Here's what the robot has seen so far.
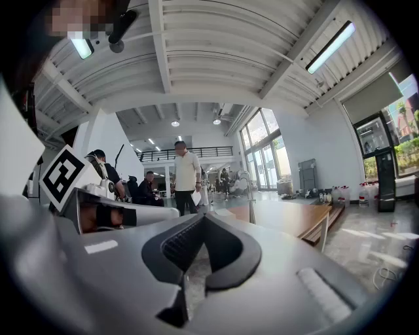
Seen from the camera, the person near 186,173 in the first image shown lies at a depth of one hundred sixty-six centimetres.
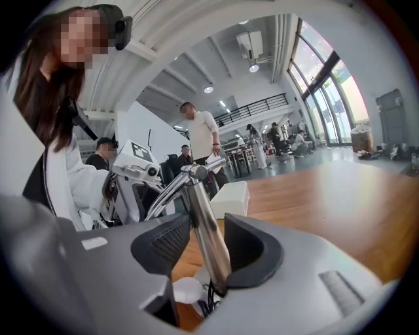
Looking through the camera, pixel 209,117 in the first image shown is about seven hundred seventy-one centimetres away.
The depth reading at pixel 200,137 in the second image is one hundred twenty-four centimetres.
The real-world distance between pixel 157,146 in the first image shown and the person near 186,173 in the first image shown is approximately seven hundred seventy-two centimetres.
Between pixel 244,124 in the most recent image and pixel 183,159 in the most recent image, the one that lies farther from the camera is pixel 244,124 in the most recent image.
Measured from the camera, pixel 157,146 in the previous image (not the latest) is eight hundred one centimetres away.
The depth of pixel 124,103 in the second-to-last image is one hundred thirty-three centimetres.
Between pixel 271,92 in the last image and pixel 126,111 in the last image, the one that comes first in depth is pixel 126,111 in the last image.
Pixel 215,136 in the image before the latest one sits eight hundred forty-seven centimetres from the camera.
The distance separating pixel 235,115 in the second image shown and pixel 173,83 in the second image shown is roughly four hundred eighty-two centimetres.
